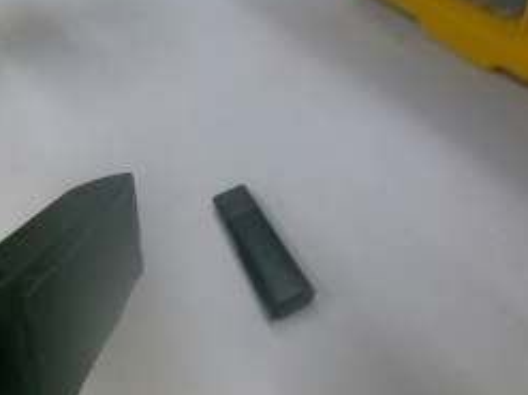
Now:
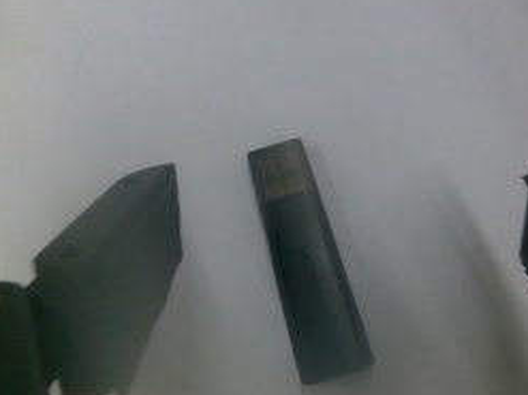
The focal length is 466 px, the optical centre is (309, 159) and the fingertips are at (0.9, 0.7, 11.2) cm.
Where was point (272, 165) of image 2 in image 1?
[228, 199]
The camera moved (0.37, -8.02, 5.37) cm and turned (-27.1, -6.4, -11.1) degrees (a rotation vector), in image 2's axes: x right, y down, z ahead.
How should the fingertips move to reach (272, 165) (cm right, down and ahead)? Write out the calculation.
Match in image 1: (228, 199)
Lens distortion: small
Corrected for the turn = (228, 199) rotated by (27.1, 6.4, 11.1) degrees = (293, -42)
Shift in y = -42 − 165 = -207 px
Pixels from centre = -42 − 159 = -201 px
Depth = (focal length × move down − pixels from centre × move ahead) / shift = (466 × (-8.02) − (-201) × 5.37) / (-207) = (-3737.32 − (-1079.37)) / (-207) = -2657.95 / (-207) = 12.8 cm
Right of the camera = (x − centre x) × depth / focal length = (272 − 309) × 12.8 / 466 = -1.0 cm
Down from the camera = (y − centre y) × depth / focal length = (165 − 159) × 12.8 / 466 = 0.2 cm
Offset = (right, down, depth) − fingertips = (-1.0, 0.2, 12.8) − (0.9, 0.7, 11.2) = (-1.9, -0.5, 1.6) cm
Between the fingers? no
